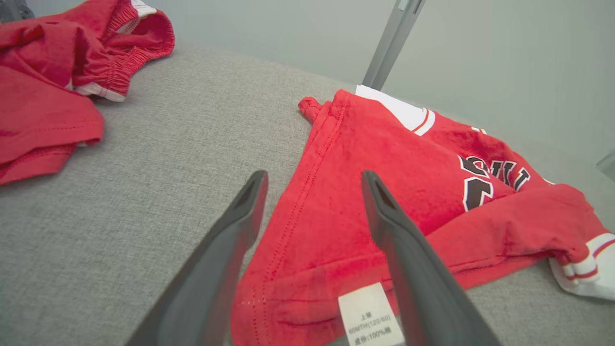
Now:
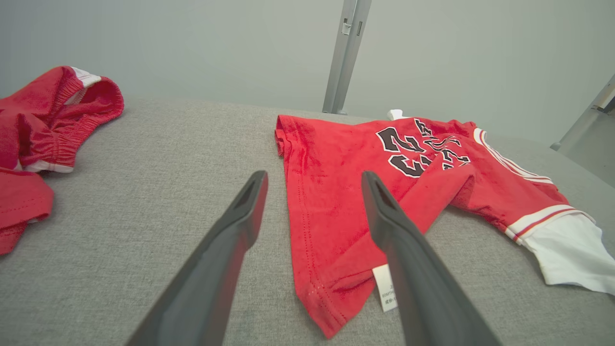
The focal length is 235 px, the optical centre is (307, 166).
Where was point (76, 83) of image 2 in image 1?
[130, 11]
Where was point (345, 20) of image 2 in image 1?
out of view
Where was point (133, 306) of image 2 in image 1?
[188, 250]
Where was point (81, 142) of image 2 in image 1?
[132, 73]
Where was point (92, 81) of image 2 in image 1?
[146, 12]
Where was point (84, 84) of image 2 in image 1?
[139, 14]
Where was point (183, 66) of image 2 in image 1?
[226, 19]
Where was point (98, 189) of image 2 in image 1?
[150, 123]
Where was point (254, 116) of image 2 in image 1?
[304, 79]
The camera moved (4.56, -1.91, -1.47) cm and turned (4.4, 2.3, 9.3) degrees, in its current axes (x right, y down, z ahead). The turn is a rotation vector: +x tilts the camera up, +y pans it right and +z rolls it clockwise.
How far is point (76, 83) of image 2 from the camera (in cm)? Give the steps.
In image 1: (130, 11)
Lens distortion: too large to triangulate
Depth ~ 26.1 cm
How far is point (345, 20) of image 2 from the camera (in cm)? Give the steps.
In image 1: out of view, so can't triangulate
Depth ~ 57.3 cm
